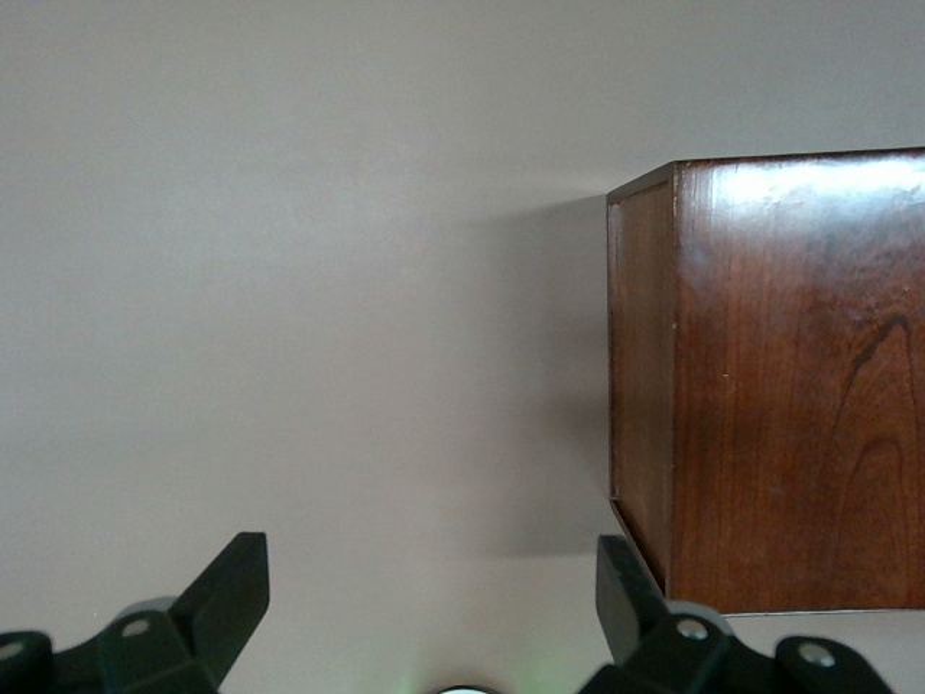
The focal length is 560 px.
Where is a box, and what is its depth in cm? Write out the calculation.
Pixel: (781, 376)
Endpoints: (766, 158), (766, 610)
Apparent size = 610 - 158 = 452 px
True size: about 33.7 cm
Depth = focal length * true size / apparent size = 560 * 33.7 / 452 = 41.8 cm
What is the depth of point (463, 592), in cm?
66.5
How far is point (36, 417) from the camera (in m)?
0.641
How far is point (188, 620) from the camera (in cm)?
11.3
